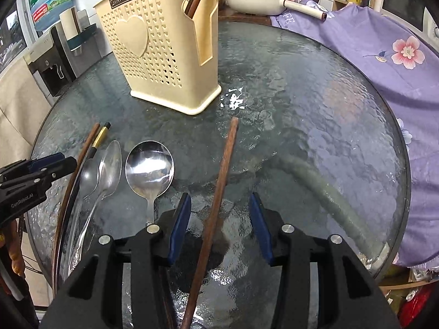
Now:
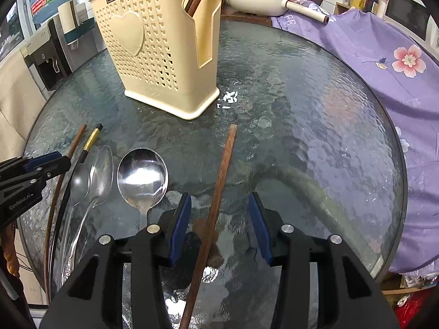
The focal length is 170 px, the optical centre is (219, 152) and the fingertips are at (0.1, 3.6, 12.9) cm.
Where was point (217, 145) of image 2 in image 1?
[220, 136]
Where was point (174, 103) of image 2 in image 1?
[178, 100]
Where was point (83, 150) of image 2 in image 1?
[92, 147]
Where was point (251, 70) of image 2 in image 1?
[252, 67]
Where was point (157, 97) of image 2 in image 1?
[162, 95]
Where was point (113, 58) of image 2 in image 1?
[118, 61]
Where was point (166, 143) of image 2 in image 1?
[172, 137]
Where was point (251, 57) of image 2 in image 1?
[252, 55]
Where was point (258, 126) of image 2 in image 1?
[259, 119]
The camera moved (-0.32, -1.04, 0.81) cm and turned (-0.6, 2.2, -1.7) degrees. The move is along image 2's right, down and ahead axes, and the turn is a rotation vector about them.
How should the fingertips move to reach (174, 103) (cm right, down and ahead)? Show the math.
Match in image 1: (178, 100)
Lens distortion: small
Without the rotation = (178, 100) rotated by (0.6, -2.2, 1.7) degrees = (172, 96)
Disparity in y = 96 - 103 = -7 px, too small to triangulate
Depth by eye ≈ 17.3 cm
Right of the camera ≈ -4.8 cm
Down from the camera ≈ -5.3 cm
Offset = (right, down, depth) - fingertips = (-4.8, -5.3, 17.3) - (0.1, 3.6, 12.9) = (-4.9, -8.9, 4.4) cm
Between the fingers? no
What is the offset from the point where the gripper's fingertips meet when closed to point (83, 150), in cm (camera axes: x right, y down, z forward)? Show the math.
Match in image 1: (92, 147)
Lens distortion: too large to triangulate
Depth by eye ≈ 15.3 cm
Right of the camera ≈ -16.0 cm
Down from the camera ≈ -0.3 cm
Offset = (right, down, depth) - fingertips = (-16.0, -0.3, 15.3) - (0.1, 3.6, 12.9) = (-16.1, -3.9, 2.4) cm
Between the fingers? no
